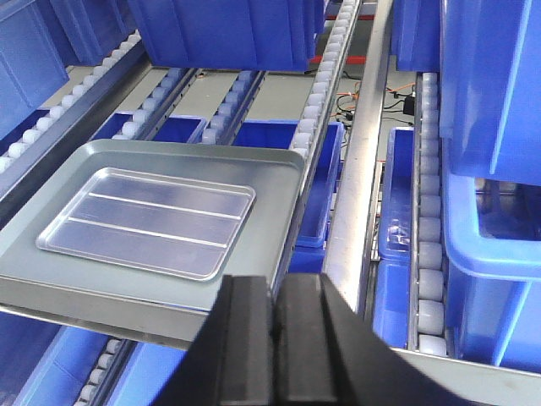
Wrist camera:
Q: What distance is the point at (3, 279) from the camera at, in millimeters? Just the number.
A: 468
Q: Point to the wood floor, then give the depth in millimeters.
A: Not in frame
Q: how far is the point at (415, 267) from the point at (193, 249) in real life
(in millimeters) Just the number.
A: 239
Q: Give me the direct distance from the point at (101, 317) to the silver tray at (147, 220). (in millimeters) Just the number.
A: 122
